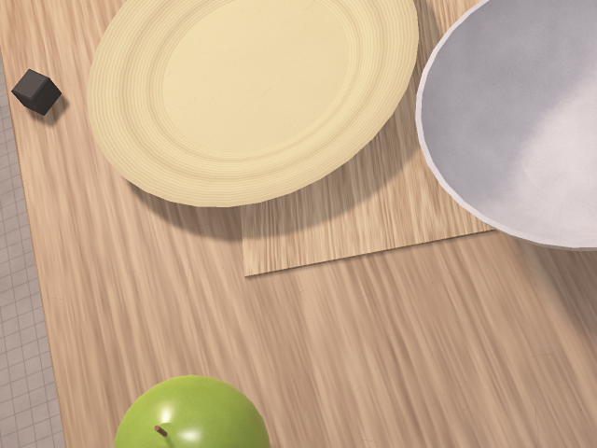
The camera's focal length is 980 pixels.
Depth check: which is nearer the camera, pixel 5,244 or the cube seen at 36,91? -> the cube seen at 36,91
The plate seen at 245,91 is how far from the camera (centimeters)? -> 63 cm
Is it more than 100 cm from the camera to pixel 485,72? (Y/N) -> N
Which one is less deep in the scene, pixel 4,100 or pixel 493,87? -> pixel 493,87
